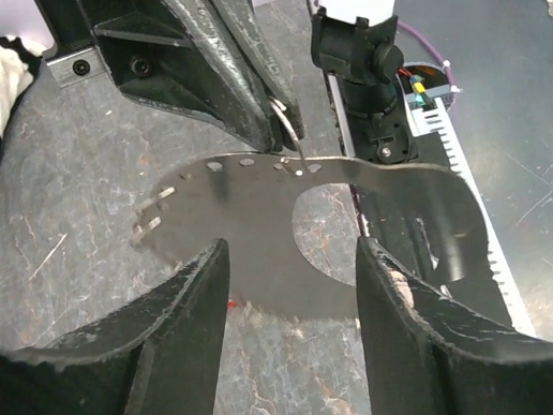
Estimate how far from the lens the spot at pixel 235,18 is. Close to 117 mm.
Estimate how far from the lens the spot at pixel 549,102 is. Close to 517 mm.
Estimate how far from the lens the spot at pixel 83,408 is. Close to 53 mm.
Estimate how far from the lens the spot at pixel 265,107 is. Close to 117 mm.
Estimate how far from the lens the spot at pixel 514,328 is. Close to 416 mm.
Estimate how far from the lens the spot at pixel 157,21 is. Close to 143 mm.
